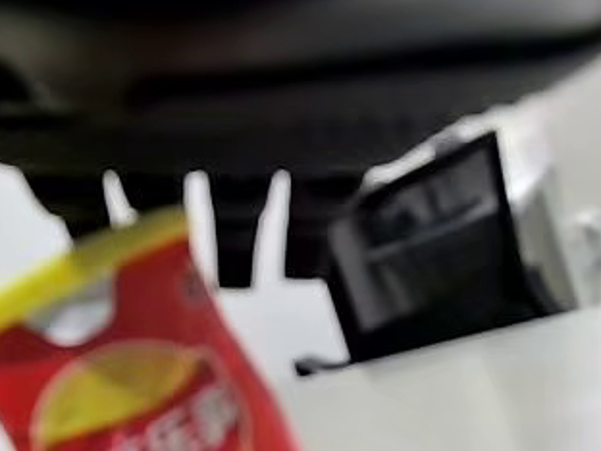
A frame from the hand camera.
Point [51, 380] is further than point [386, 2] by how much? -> 3.3 in.
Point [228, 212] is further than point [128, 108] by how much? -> 2.0 in.
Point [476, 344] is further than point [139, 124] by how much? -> 22.7 in.
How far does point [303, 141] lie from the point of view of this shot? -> 2.8 in.
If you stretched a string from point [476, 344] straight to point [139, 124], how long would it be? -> 24.8 in.
